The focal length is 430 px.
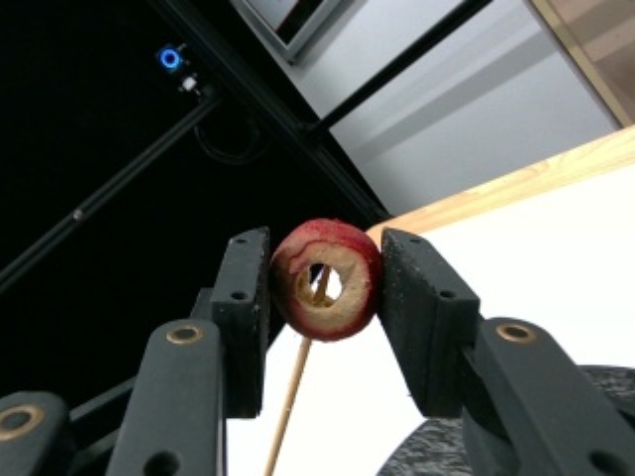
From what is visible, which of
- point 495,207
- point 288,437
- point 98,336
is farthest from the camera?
point 98,336

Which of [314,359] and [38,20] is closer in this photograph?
[314,359]

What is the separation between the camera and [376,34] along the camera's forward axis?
4.631 ft

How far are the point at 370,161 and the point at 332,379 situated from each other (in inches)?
57.51

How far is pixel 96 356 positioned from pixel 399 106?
4.168ft

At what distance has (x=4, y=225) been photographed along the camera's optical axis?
1.049 meters

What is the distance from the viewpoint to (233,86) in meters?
1.381

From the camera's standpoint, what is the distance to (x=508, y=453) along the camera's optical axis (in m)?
0.063

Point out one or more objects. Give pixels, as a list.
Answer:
- cored red ring [328, 278]

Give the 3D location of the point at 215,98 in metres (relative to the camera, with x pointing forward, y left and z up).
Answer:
(1.425, 0.344, 0.469)

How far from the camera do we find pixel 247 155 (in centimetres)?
147.9

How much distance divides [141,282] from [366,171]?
3.333 ft

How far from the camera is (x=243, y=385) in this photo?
7.6cm

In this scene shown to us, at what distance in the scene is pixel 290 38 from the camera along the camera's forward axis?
155.2cm

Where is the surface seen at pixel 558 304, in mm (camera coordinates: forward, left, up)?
(279, -151, -42)

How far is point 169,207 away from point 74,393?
57.8 centimetres

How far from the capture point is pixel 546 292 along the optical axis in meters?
0.294

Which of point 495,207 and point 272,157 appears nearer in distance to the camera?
point 495,207
